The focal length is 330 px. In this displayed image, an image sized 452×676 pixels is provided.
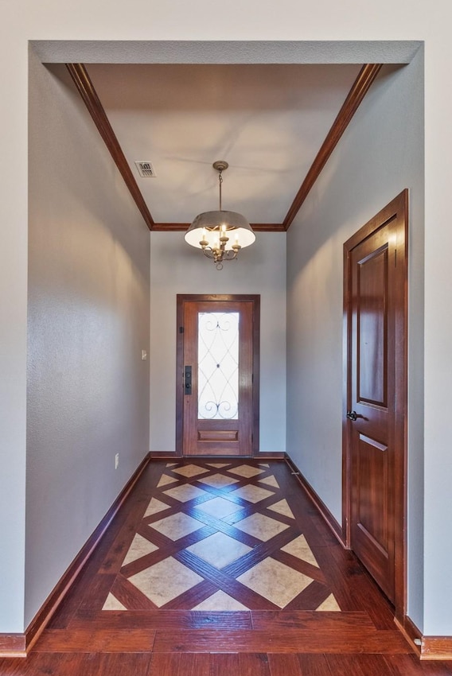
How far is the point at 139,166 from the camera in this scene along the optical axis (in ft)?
9.33

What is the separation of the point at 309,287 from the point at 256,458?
2.21 meters

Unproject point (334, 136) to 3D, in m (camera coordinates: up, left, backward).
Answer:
(1.39, -0.75, -2.39)

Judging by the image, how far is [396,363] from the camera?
160 centimetres

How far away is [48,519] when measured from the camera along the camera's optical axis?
1.53 m

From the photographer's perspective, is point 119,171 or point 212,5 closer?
point 212,5

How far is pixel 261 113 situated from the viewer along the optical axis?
2211 millimetres

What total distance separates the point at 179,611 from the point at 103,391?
1.40 meters

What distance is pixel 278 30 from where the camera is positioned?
145 cm

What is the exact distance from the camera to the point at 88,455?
80.6 inches

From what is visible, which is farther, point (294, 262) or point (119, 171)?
point (294, 262)

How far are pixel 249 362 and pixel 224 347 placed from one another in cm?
37

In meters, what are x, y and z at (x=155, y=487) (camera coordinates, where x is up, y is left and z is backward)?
(-1.46, 0.68, -3.14)

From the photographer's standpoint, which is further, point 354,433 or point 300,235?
point 300,235

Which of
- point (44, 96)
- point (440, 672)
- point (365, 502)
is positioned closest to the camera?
point (440, 672)

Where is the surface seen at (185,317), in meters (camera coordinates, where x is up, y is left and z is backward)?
(0.24, 0.52, -4.16)

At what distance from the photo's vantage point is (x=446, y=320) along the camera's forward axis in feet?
4.71

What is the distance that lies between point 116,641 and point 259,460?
2813 mm

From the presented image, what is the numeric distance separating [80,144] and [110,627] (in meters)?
2.57

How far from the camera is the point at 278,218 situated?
158 inches

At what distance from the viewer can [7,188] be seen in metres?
1.41

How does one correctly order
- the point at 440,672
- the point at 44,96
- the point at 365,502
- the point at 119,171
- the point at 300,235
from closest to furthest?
the point at 440,672 < the point at 44,96 < the point at 365,502 < the point at 119,171 < the point at 300,235

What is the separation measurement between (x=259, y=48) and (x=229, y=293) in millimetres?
2793
